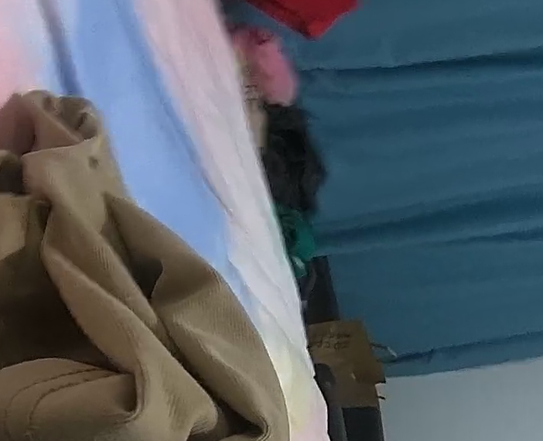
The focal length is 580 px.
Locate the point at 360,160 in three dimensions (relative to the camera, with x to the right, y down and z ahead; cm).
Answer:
(27.4, -18.7, 176.3)

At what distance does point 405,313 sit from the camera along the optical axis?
2069 millimetres

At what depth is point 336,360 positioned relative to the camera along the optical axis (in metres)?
1.810

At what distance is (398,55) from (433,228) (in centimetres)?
59.8

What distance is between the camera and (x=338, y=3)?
1221 millimetres

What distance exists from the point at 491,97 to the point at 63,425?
5.726 ft

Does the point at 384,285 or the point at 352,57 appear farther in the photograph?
the point at 384,285

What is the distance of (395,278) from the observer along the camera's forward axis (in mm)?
1989

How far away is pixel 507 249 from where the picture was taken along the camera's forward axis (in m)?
1.889

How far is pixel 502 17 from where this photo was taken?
1491 millimetres

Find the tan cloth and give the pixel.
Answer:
[91,336]

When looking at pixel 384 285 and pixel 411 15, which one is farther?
pixel 384 285

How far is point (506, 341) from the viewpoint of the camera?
82.60 inches

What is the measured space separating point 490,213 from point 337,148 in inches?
22.22

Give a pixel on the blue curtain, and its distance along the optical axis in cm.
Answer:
(532, 135), 167.2 cm

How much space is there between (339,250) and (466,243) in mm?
443

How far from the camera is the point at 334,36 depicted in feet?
5.092

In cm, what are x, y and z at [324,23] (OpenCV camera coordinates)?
(12.7, -44.3, 124.5)
